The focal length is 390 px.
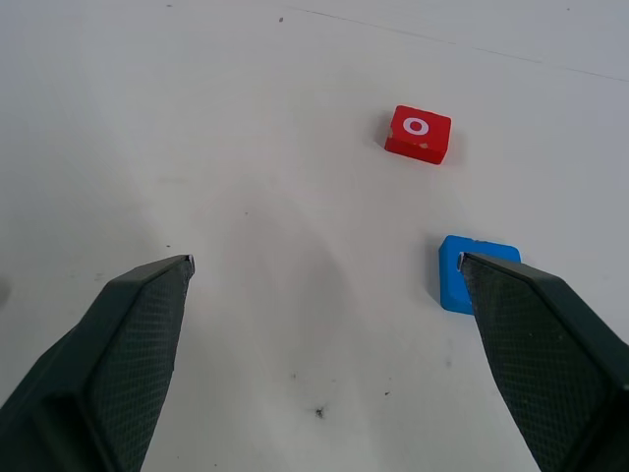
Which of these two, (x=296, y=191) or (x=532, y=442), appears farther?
(x=296, y=191)

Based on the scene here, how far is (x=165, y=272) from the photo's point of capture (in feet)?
0.280

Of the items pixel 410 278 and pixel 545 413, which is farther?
pixel 410 278

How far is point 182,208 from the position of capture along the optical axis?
17.6cm

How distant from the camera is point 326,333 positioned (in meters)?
0.150

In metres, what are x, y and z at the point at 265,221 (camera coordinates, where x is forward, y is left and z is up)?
(0.176, 0.020, 0.006)

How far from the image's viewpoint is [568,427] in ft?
0.207

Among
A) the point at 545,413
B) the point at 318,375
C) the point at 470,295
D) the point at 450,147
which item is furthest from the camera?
the point at 450,147

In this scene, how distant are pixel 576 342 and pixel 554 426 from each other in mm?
16

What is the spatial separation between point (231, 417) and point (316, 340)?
1.60 inches

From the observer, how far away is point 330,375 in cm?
14.2

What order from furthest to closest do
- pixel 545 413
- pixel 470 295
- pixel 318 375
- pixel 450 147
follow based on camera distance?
pixel 450 147 → pixel 318 375 → pixel 470 295 → pixel 545 413

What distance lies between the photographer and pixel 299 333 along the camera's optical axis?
0.150 meters

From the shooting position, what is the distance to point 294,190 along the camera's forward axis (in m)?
0.187

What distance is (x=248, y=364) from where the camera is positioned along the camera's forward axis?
0.463 feet

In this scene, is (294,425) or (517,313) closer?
(517,313)

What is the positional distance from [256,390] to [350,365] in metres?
0.035

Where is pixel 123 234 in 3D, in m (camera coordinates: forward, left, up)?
(0.166, 0.080, 0.001)

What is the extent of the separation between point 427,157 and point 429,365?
0.349ft

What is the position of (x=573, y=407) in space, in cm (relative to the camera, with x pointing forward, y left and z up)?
(6.2, -4.3, -2.8)

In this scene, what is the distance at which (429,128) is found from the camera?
0.203m

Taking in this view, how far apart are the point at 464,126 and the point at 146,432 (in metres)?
0.212
